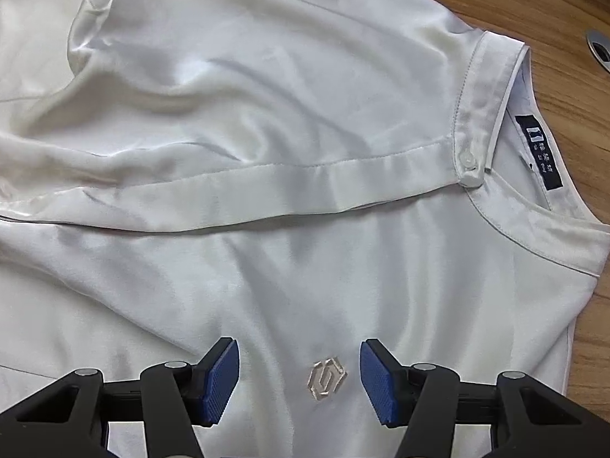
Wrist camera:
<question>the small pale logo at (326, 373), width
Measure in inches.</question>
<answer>0.9</answer>
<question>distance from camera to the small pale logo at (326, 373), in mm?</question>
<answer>210</answer>
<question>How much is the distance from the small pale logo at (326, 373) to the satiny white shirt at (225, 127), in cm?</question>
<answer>15.1</answer>
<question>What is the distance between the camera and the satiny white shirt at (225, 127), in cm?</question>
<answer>23.3</answer>
